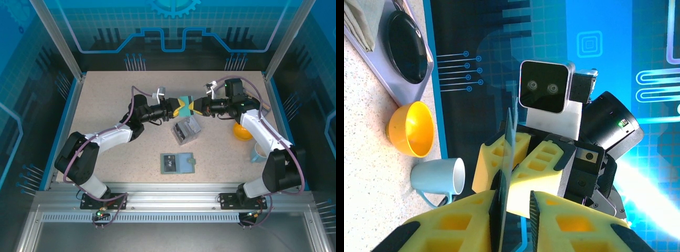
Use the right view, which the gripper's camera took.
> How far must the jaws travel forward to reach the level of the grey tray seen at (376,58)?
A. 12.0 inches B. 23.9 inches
A. 12.0 inches
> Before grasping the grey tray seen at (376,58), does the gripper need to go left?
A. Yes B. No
A. Yes
